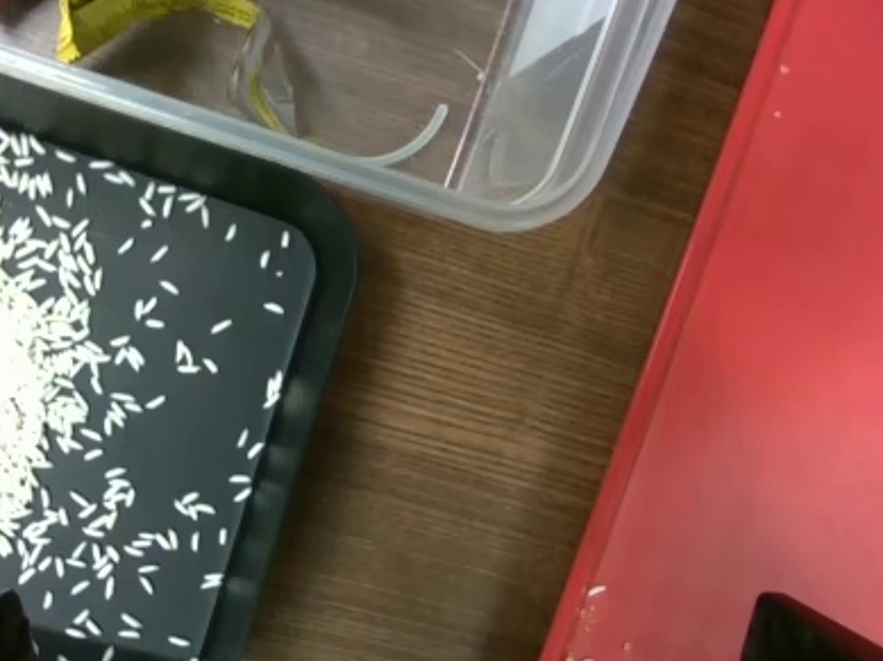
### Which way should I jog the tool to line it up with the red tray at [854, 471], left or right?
Right

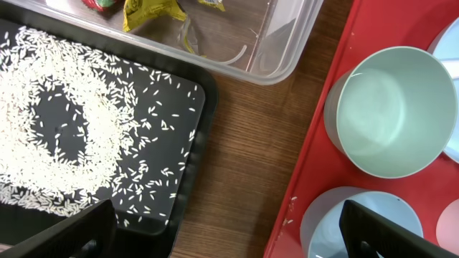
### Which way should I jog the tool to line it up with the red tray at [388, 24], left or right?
Right

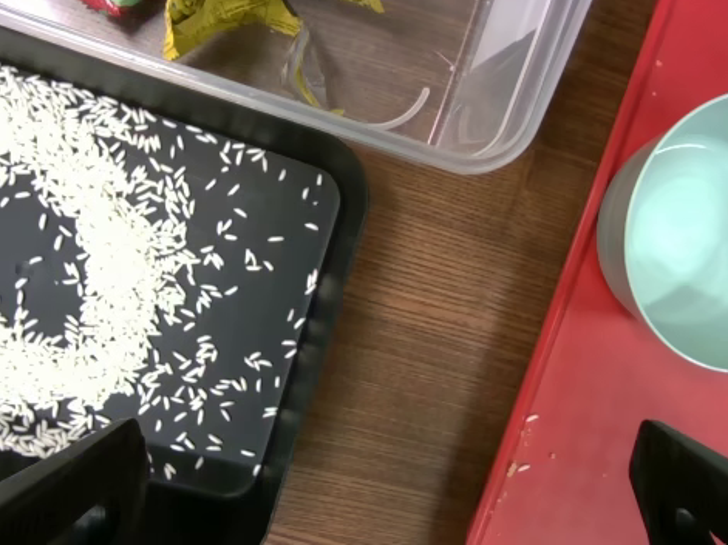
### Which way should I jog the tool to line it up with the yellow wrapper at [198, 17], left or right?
Left

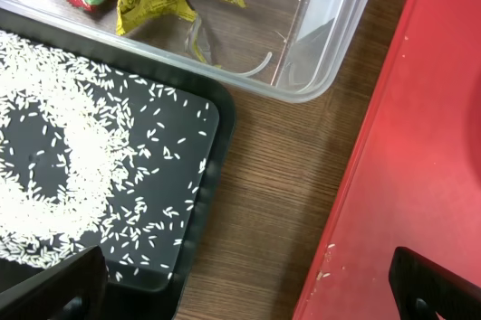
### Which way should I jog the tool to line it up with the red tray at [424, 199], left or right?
Right

